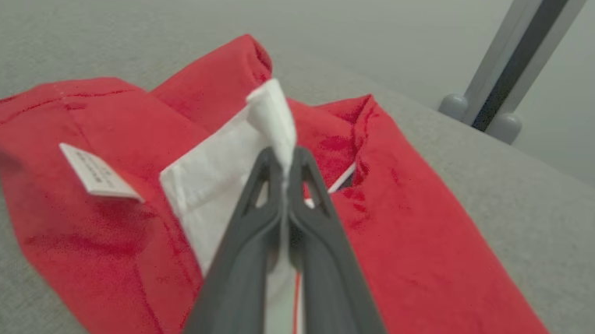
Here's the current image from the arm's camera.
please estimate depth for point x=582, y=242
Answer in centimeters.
roughly 23.4 cm
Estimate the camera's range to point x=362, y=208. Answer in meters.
roughly 0.177 m
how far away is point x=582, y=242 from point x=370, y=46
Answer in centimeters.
roughly 49.9 cm
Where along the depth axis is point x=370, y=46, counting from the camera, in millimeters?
roughly 658 mm
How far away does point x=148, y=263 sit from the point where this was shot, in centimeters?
roughly 15.4 cm
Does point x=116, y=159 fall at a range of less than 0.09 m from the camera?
no
